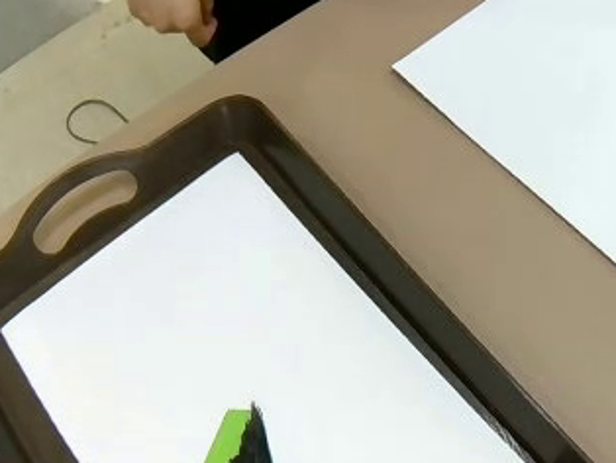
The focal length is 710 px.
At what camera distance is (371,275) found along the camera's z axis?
452 millimetres

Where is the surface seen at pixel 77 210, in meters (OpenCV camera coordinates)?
(-0.165, -0.013, 0.489)

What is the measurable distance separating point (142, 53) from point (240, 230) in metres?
1.286

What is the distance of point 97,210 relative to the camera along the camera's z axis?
1.609 feet

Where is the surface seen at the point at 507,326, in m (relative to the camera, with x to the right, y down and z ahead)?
(0.125, 0.062, 0.436)

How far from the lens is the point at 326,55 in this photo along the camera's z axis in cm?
53.6

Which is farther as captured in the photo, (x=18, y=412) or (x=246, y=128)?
(x=246, y=128)

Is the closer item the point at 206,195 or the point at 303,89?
the point at 206,195

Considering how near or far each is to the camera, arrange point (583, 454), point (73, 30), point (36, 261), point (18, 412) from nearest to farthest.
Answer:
point (583, 454)
point (18, 412)
point (36, 261)
point (73, 30)

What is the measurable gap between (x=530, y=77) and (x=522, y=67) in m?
0.011

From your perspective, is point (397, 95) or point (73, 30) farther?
point (73, 30)

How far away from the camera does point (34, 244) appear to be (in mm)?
471

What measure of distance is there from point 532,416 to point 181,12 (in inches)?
15.78

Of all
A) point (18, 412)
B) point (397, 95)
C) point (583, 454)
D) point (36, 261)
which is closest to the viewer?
point (583, 454)

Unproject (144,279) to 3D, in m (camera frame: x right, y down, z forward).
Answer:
(-0.110, 0.032, 0.467)

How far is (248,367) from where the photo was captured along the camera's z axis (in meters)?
0.437

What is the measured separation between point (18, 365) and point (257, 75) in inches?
10.83

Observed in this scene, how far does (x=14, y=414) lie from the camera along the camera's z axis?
1.435ft

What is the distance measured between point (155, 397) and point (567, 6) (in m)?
0.436

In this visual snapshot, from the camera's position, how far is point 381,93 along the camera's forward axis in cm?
51.7

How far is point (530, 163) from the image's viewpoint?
0.481 m

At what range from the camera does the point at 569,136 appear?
487 mm

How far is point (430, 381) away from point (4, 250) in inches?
11.72
